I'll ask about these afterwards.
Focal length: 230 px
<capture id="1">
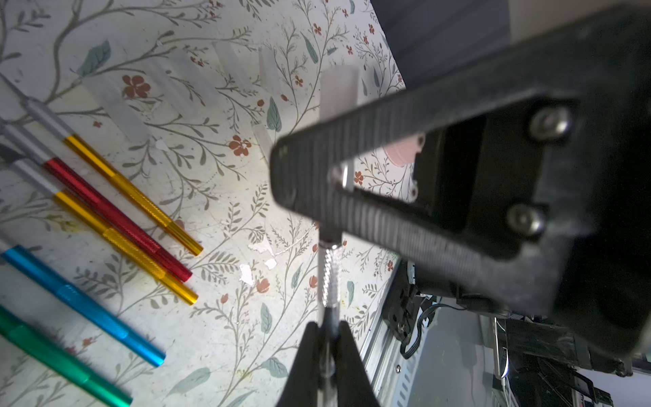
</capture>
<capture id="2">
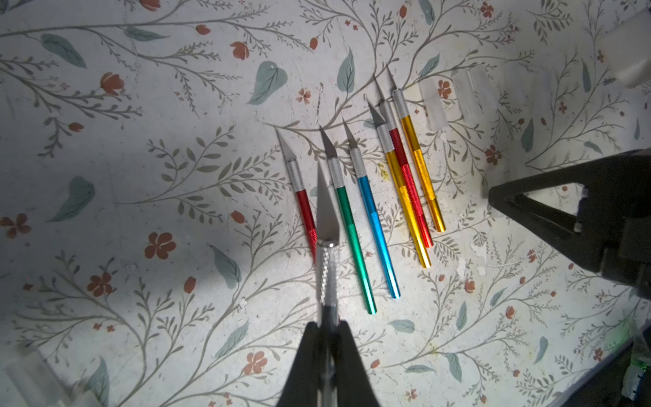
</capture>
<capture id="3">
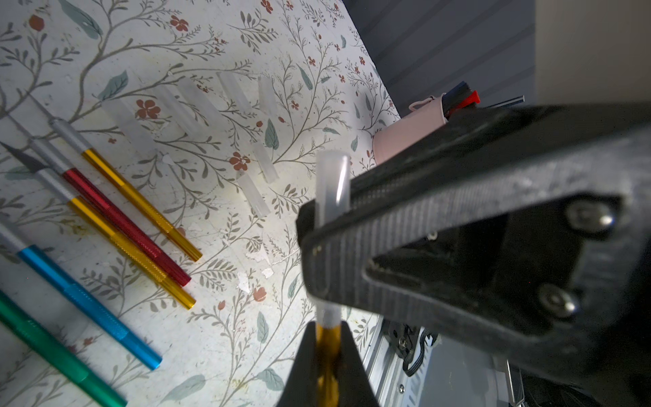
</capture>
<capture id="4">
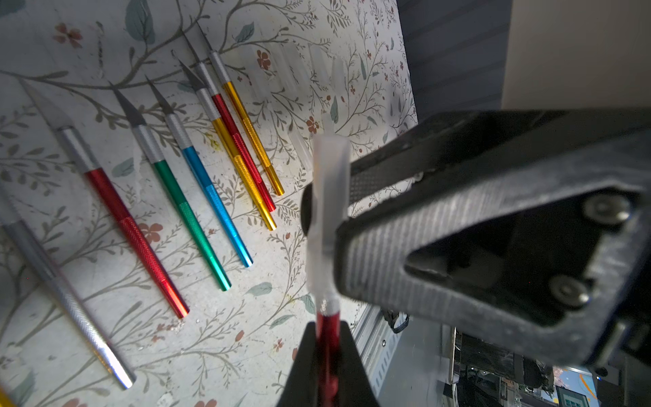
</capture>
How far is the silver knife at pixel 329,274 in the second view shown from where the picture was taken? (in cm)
7.7 centimetres.
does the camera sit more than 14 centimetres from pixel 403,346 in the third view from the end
Yes.
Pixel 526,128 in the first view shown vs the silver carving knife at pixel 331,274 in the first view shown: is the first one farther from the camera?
No.
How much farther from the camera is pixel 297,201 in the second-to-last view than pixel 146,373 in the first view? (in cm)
11.4 centimetres.
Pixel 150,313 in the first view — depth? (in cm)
14.4 centimetres.
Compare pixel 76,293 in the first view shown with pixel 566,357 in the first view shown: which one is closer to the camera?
Pixel 76,293 in the first view shown.
